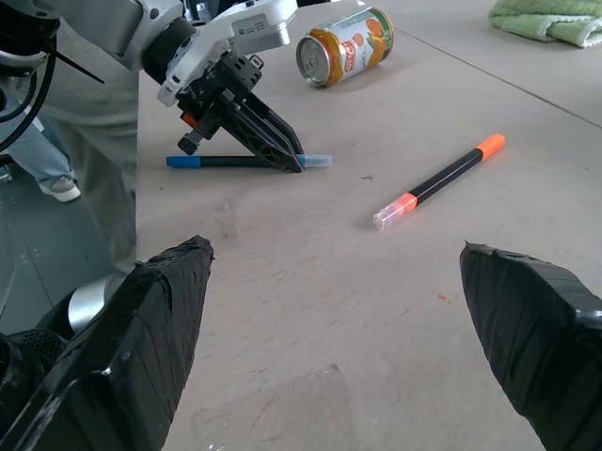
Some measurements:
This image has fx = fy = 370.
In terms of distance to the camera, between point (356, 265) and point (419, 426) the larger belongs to point (356, 265).
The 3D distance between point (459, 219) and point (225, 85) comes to 18.4 centimetres.
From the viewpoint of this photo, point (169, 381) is 7.2 centimetres away.
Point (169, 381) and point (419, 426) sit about 12.0 centimetres from each other.
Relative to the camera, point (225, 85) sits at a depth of 26.4 centimetres.
